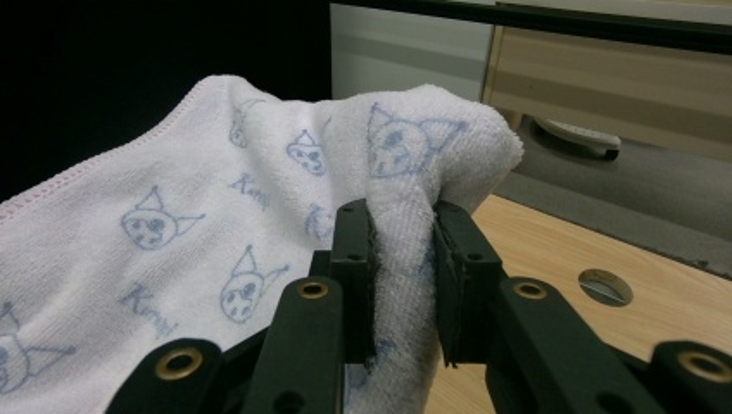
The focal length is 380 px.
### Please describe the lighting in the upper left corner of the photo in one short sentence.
The upper left corner is very dark, appearing almost entirely black.

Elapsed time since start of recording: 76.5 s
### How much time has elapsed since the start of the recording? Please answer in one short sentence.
The elapsed time since the start of the recording is 76.5 seconds.

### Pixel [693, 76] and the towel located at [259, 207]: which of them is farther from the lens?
pixel [693, 76]

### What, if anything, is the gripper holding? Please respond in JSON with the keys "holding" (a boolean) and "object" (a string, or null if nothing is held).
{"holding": true, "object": "white towel with blue cartoon print"}

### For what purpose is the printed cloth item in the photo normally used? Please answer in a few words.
Drying or wiping things

